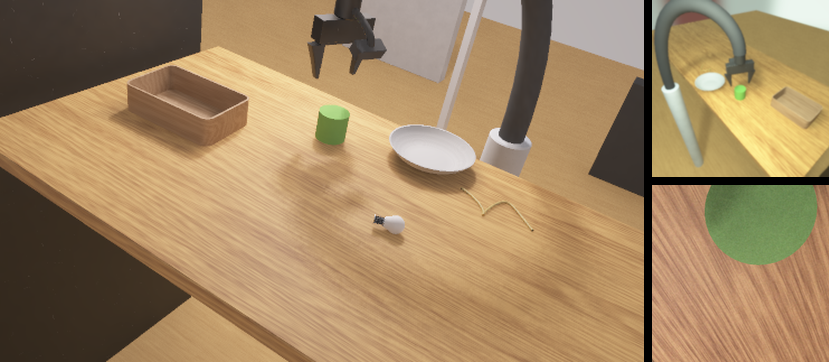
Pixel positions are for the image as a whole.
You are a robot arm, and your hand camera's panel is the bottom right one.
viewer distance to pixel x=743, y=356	26.2 cm
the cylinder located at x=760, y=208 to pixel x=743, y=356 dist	17.9 cm
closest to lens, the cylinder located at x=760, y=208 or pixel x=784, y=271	the cylinder located at x=760, y=208
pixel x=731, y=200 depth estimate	12.9 cm
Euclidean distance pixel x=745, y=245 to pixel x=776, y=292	9.4 cm
